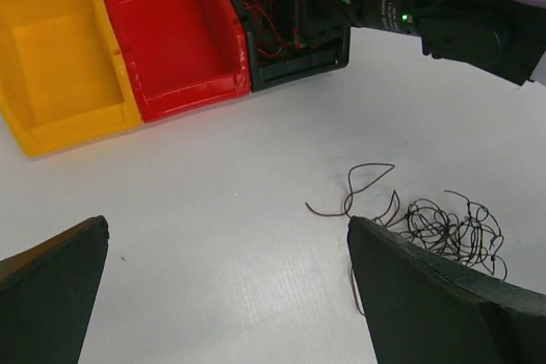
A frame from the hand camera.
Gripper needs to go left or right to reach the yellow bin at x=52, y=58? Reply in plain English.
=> With respect to the fingers, the yellow bin at x=52, y=58 is located on the left.
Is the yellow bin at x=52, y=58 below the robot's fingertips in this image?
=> No.
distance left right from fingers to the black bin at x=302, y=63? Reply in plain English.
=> The lateral move that lines the hand up with the black bin at x=302, y=63 is 3.1 inches to the right.
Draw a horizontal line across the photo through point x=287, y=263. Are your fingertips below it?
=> No.
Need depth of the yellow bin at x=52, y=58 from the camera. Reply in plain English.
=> From the viewpoint of this photo, the yellow bin at x=52, y=58 is 18.0 inches away.
